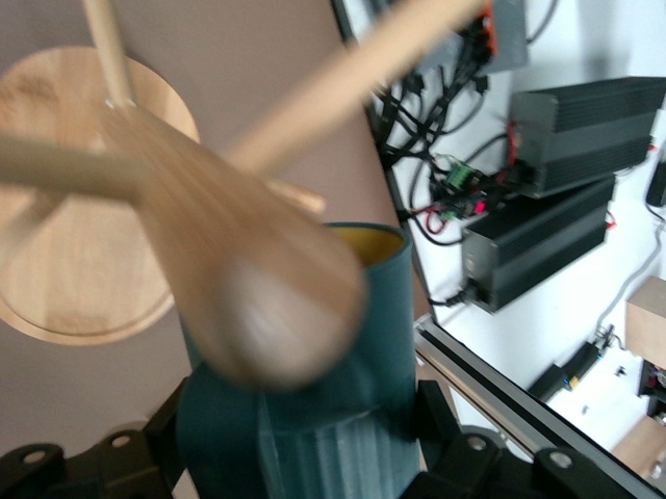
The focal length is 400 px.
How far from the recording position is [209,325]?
9.6 centimetres

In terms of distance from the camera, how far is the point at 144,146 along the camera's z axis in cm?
14.3

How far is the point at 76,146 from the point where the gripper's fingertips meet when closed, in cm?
23.4

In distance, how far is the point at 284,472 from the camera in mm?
113

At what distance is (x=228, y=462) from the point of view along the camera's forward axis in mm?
103

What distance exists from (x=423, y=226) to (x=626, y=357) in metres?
0.919

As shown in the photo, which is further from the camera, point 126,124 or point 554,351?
point 554,351

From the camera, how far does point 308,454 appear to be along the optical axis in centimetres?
11.2

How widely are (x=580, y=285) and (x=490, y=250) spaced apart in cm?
39.5

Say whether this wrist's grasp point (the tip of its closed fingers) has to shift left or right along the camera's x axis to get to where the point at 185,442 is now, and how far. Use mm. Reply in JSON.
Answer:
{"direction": "left", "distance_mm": 29}

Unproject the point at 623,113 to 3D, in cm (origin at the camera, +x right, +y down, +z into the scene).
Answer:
(36.6, -17.8, 50.8)

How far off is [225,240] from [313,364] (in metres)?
0.038

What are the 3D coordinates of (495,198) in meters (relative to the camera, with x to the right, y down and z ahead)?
(0.194, -0.068, 0.489)

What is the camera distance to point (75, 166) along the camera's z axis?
128 mm

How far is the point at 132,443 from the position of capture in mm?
108

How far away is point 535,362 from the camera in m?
0.791

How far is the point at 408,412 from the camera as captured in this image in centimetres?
13.1

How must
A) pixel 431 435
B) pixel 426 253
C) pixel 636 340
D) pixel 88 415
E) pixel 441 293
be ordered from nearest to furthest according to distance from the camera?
pixel 431 435
pixel 88 415
pixel 426 253
pixel 441 293
pixel 636 340

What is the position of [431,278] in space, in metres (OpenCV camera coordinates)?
(0.125, 0.032, 0.532)

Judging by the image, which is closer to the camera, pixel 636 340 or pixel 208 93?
pixel 208 93

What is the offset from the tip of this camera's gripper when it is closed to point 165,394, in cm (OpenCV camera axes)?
(-15.5, 7.4, 22.4)

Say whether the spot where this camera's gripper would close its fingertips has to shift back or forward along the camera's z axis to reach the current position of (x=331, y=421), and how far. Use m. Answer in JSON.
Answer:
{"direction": "back", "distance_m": 0.052}

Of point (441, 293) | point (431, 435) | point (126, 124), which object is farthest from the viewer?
point (441, 293)

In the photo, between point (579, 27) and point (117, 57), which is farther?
point (579, 27)

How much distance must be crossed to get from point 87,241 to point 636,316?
42.23 inches

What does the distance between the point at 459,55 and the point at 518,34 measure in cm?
5.8

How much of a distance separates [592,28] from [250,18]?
0.456 m
